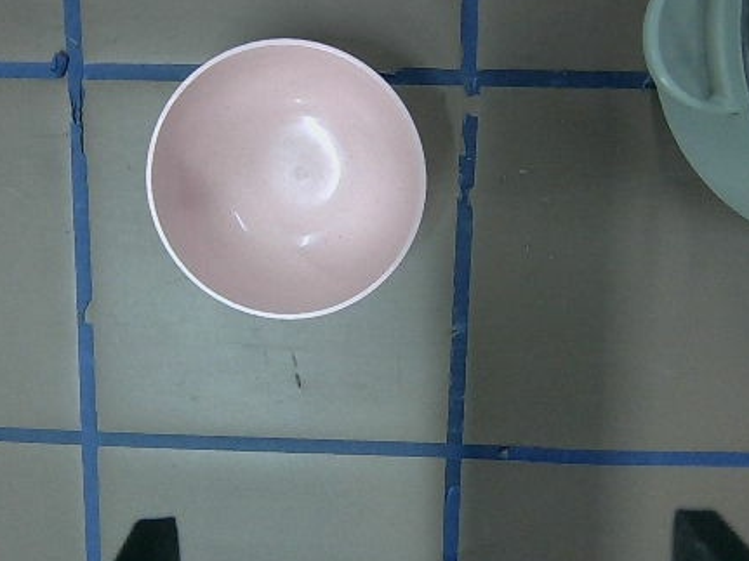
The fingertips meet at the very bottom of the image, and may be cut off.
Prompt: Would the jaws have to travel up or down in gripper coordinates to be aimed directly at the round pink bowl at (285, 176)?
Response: up

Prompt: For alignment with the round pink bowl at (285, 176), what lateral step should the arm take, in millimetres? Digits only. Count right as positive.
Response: -58

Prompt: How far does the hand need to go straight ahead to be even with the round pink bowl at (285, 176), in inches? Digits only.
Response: 13.3

